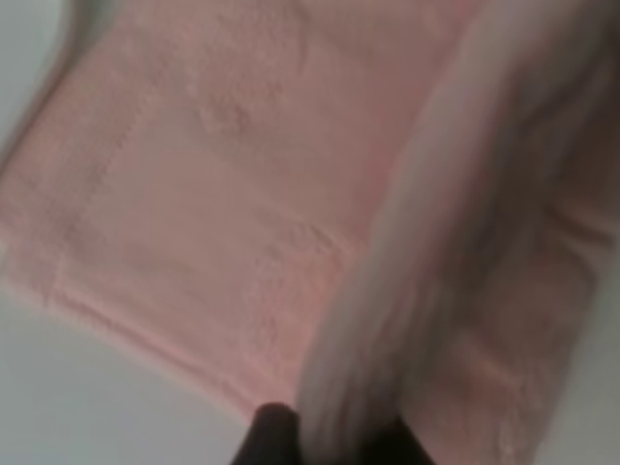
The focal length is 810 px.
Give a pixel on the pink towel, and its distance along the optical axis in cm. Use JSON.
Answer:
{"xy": [244, 153], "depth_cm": 20.3}

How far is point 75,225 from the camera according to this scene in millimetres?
202

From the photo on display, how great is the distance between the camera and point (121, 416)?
195 millimetres

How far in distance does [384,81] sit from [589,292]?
0.070m

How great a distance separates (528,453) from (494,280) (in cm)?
4.0

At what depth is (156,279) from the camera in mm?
198

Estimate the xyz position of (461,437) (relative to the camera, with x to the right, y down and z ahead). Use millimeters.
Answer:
(34, 47, 187)

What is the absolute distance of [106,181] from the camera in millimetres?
203

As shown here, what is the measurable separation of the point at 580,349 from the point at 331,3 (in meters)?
0.104

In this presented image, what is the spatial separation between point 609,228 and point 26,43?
153mm

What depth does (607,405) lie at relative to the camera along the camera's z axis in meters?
0.193

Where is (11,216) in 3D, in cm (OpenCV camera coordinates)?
(-7.5, -0.4, 20.2)

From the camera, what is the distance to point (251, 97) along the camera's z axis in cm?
20.4

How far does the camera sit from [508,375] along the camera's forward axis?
0.623 ft

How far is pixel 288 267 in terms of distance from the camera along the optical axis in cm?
19.7
